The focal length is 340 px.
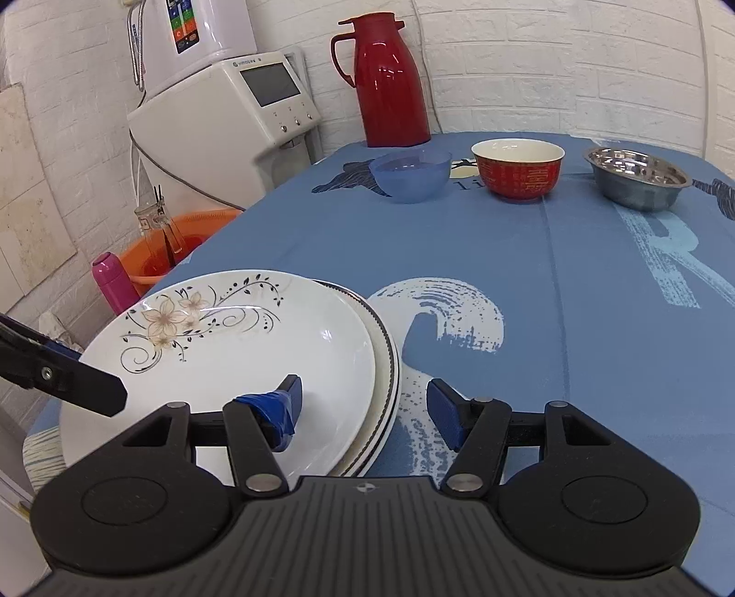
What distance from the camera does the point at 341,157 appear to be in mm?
668

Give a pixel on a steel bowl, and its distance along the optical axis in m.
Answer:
(636, 182), 0.256 m

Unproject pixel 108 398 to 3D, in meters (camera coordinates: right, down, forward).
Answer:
(-0.115, 0.044, 0.116)

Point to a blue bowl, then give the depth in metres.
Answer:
[410,177], 0.364 metres

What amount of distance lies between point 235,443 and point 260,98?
0.717 metres

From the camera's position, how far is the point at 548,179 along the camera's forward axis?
1.023 ft

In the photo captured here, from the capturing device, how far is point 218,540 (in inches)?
1.54

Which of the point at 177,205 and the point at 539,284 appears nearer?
the point at 539,284

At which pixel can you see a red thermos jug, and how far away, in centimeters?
[391, 78], 57.9 centimeters

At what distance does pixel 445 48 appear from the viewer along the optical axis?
1.909 feet

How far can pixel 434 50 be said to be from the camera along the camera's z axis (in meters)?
0.593

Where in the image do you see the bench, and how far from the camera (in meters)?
[528,257], 0.261 meters

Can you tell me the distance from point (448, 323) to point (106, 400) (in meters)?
0.203

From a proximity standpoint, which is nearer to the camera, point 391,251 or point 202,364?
point 202,364

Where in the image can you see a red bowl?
(518, 170)

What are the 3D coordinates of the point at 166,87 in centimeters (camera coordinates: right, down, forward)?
(-48.8, -51.3, 60.8)

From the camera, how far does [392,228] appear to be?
13.58 inches

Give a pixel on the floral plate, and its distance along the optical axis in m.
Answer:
(230,349), 0.186 m

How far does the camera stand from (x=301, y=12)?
0.607 meters

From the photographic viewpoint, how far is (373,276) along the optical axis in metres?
0.283

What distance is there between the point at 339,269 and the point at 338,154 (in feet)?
1.594

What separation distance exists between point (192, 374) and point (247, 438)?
5.00 inches

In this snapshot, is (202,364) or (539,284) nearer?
(202,364)
